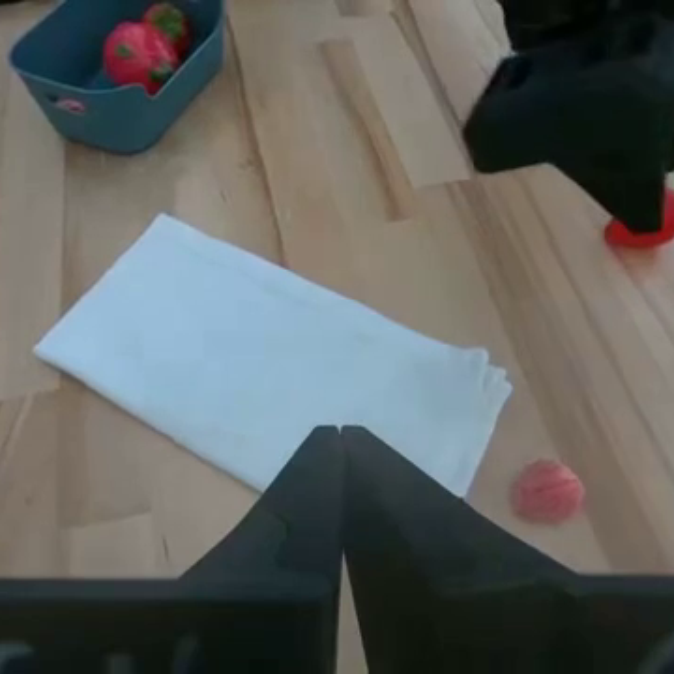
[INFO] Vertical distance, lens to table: 29.2 centimeters
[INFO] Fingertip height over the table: 18.9 centimeters
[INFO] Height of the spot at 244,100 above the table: 0.0 centimeters
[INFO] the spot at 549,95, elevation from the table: 18.5 centimeters
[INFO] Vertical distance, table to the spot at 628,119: 18.5 centimeters
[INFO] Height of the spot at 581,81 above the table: 19.0 centimeters
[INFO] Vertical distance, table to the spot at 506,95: 18.0 centimeters
